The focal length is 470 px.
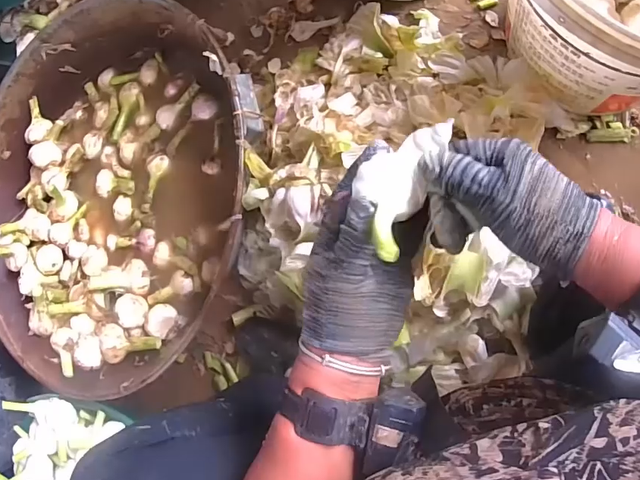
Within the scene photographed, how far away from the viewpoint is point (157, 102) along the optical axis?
71.8cm

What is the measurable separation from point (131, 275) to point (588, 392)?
66.7 cm

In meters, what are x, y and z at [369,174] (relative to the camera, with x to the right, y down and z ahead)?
(0.031, -0.043, 0.300)

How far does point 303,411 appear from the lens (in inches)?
12.34

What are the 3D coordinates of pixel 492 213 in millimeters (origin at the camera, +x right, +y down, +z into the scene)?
(99, -18, 258)

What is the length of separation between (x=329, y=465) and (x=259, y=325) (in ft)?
1.327

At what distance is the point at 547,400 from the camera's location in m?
0.303

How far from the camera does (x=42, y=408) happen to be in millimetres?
660

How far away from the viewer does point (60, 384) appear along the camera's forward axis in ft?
2.166

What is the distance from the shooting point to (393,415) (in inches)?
11.63

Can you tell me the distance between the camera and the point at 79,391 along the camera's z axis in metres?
0.647

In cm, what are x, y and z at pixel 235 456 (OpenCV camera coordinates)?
(-8.1, 19.4, 38.9)

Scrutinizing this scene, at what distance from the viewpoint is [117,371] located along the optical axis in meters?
0.680

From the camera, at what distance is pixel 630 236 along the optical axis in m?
0.231

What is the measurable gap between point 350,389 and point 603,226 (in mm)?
205
